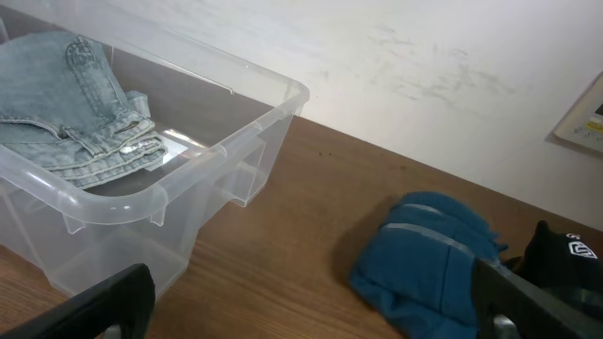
Is the jeans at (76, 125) inside 550 millimetres of the manipulator's finger tips?
Answer: Yes
